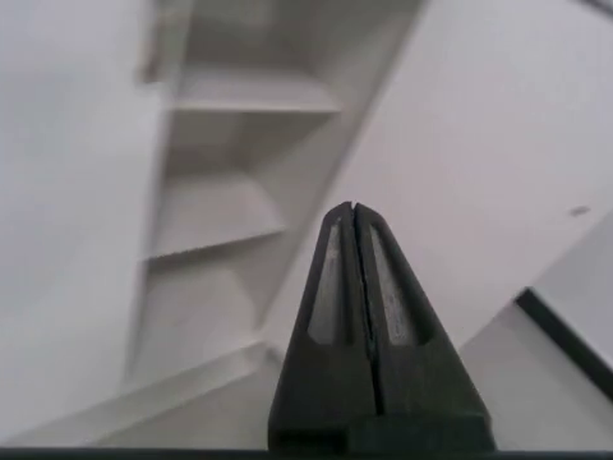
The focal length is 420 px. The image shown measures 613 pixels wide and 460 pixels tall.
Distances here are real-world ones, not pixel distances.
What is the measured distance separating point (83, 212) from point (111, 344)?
0.095 m

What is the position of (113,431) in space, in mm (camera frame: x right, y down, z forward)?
(-135, 140, 291)

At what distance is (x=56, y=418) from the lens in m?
0.246

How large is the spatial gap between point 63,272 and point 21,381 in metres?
0.069

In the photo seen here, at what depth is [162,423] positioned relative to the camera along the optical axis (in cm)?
32.6

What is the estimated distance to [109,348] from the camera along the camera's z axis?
23.9 cm

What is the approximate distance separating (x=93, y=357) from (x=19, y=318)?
57mm

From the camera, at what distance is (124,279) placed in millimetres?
216

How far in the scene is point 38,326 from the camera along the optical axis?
0.198 meters

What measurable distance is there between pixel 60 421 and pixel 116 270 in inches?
4.53

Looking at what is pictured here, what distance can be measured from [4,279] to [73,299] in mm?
34

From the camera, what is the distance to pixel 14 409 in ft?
0.720

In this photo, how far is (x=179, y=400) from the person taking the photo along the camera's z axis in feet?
1.073

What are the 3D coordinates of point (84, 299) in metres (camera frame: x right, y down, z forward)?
(-0.109, 0.034, 0.207)

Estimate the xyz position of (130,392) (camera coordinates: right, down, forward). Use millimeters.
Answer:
(-117, 109, 280)

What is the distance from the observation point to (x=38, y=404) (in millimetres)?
230

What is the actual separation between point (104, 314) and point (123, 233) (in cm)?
5.2

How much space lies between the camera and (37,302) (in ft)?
0.622
